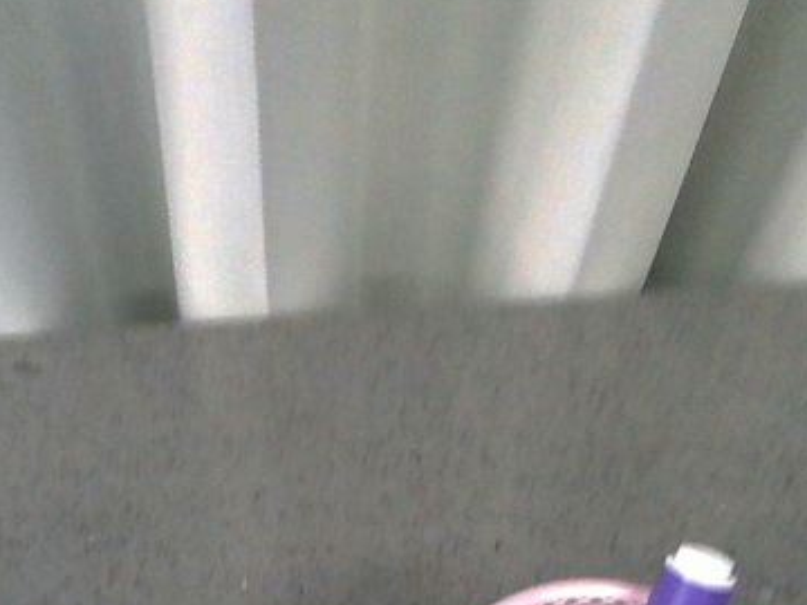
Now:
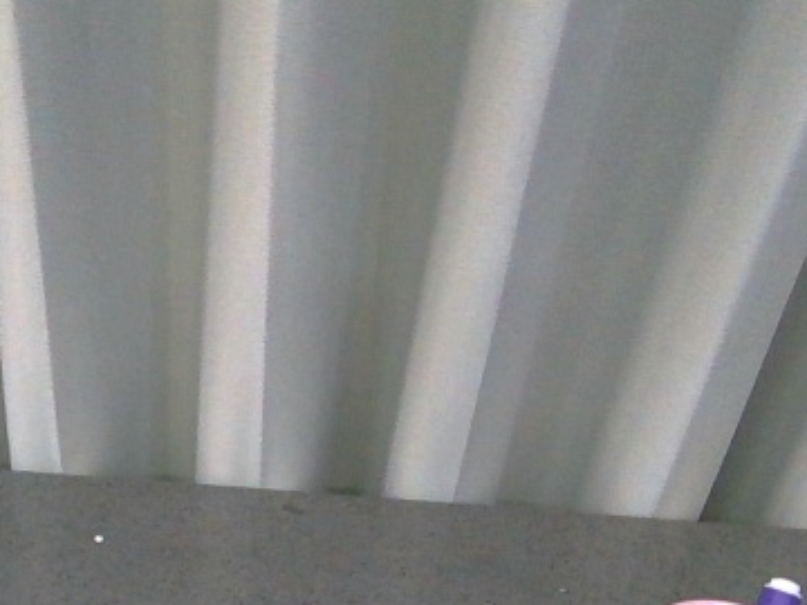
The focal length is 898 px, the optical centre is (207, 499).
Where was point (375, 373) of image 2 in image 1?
[117, 134]
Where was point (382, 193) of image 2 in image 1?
out of view
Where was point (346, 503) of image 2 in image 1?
[110, 342]
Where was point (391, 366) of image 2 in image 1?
[135, 121]
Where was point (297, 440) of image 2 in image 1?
[18, 261]
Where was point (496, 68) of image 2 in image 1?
out of view
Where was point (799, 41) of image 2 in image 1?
out of view
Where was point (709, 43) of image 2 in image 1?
out of view
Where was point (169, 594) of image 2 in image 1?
out of view
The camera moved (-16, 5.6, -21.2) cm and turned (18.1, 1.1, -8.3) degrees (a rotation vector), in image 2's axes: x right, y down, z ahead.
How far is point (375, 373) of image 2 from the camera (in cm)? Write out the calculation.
Same point in image 1: (117, 134)
Lens distortion: small
Corrected for the turn = (117, 134) rotated by (-18.1, -1.1, 8.3) degrees = (137, 425)
Shift in x = 137 − 375 = -238 px
Pixels from centre = 137 − 207 = -70 px
Depth = (focal length × move right − pixels from centre × move ahead) ÷ shift = (898 × (-16) − (-70) × (-21.2)) ÷ (-238) = (-14368 − 1484) ÷ (-238) = -15852 ÷ (-238) = 66.6 cm
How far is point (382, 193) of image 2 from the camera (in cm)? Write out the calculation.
Same point in image 1: out of view, so can't triangulate
Estimated depth ≈ 58.2 cm
